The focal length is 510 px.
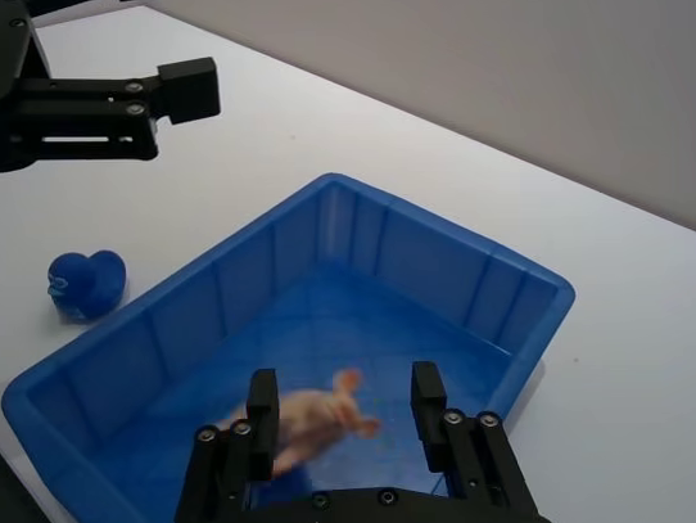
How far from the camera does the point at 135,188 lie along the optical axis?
43.6 cm

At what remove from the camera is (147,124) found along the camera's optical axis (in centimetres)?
15.4

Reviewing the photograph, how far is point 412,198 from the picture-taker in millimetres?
462

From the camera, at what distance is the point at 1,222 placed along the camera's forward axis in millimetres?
385

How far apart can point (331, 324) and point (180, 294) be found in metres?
0.111

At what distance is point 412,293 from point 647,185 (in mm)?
278

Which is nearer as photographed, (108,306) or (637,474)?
(637,474)

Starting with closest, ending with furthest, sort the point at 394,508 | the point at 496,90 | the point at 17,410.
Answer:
the point at 394,508 → the point at 17,410 → the point at 496,90

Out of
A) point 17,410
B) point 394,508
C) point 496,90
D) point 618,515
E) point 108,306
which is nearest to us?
point 394,508

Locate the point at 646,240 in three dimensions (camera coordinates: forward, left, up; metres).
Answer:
(0.445, -0.259, 0.018)

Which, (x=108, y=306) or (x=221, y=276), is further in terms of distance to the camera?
(x=108, y=306)

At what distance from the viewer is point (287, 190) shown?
0.453 meters

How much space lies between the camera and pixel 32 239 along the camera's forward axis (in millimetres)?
376

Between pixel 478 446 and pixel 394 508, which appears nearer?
pixel 394 508

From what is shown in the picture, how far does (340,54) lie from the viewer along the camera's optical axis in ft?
2.021

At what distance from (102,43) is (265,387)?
679 millimetres

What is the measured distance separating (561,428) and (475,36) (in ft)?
1.248

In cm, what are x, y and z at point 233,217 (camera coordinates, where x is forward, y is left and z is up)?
(41.9, 9.6, 3.7)

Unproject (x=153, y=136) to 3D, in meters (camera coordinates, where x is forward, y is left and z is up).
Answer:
(0.158, 0.062, 0.040)

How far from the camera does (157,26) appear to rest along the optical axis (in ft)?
2.378

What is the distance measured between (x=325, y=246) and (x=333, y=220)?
0.022 m

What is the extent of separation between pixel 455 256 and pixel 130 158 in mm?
214

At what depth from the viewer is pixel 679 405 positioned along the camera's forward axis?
12.69 inches
